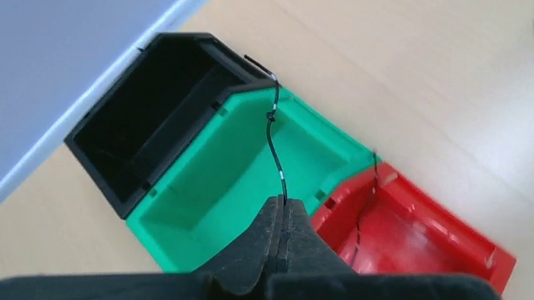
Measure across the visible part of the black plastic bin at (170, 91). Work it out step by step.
True size ≈ 17.4 cm
Opposite edges: (88, 173), (228, 49)
Size in the image = √((228 - 88)² + (173 - 49)²) = 187 px
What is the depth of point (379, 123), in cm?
34.1
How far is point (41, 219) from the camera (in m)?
0.439
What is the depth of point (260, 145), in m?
0.368
